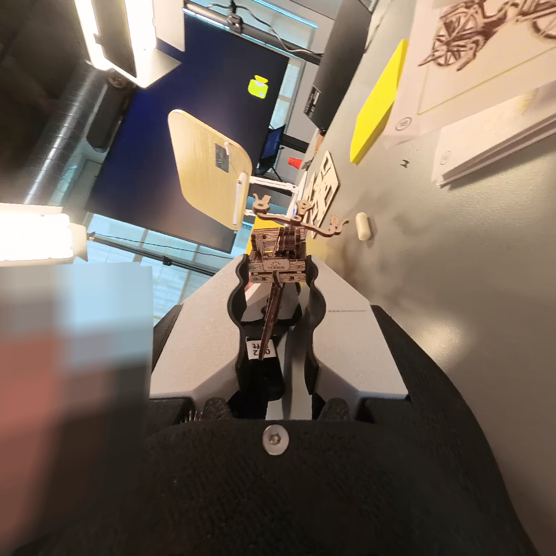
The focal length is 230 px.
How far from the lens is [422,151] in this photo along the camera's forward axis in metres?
0.150

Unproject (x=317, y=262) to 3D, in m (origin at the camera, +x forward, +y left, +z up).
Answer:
(0.123, -0.021, 0.008)

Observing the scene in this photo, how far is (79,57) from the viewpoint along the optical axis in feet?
8.886

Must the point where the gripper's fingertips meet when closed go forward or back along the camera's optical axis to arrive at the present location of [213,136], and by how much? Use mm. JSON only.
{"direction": "forward", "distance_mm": 399}

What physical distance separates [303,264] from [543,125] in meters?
0.104

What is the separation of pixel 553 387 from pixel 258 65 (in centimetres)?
244.1

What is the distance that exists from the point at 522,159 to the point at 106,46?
699mm

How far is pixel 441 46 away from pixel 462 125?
34 mm

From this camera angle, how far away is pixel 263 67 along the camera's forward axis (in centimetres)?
182.0

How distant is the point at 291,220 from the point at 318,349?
96 mm

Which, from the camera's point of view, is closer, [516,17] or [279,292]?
[516,17]

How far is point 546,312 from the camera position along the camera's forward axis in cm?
6.8

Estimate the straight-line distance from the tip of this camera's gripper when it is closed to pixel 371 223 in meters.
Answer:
0.092

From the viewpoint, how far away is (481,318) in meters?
0.086

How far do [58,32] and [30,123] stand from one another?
3.284ft

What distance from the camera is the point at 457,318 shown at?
0.095 meters

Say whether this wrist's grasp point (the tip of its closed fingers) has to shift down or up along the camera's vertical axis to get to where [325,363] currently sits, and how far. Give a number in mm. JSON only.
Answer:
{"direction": "down", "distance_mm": 39}

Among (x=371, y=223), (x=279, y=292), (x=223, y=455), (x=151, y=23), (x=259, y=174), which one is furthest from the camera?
(x=259, y=174)

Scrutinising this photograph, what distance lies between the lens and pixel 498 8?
81 mm

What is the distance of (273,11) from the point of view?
12.464 feet

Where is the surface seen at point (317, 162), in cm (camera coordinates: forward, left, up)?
(53.2, -9.0, 26.3)

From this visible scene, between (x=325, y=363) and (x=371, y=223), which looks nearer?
(x=325, y=363)

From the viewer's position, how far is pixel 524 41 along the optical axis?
72 millimetres

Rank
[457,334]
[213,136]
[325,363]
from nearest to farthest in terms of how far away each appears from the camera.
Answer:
[325,363]
[457,334]
[213,136]

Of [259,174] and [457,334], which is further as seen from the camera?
[259,174]

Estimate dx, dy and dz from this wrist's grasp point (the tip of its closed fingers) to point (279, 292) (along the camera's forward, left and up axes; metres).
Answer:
(0.010, -0.001, -0.024)

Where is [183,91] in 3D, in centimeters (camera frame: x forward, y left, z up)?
(169.4, 68.4, 135.5)
